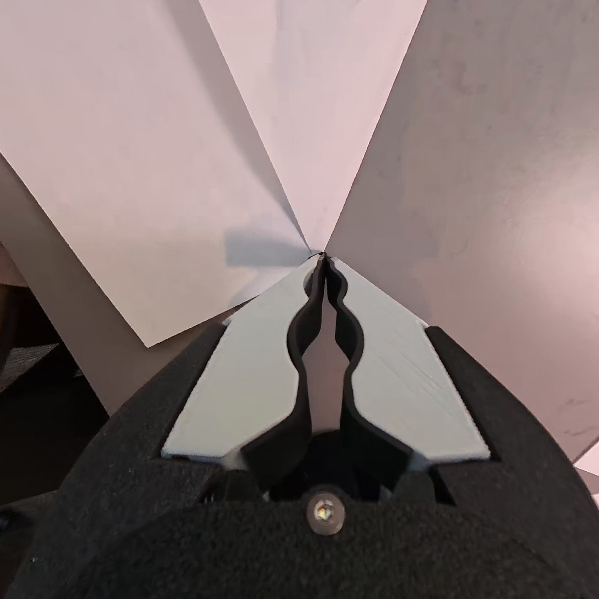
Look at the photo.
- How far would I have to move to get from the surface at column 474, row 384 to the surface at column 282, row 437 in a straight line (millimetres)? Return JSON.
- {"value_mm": 45}
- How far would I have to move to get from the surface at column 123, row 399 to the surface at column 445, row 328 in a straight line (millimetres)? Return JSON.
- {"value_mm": 169}
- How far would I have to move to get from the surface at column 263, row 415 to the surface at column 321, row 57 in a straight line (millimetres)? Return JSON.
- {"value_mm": 122}
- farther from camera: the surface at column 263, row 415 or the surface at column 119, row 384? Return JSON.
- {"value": "surface at column 119, row 384"}
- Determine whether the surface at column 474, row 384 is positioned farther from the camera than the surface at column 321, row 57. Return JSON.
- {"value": false}
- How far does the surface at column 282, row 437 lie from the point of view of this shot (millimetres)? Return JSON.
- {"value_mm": 70}
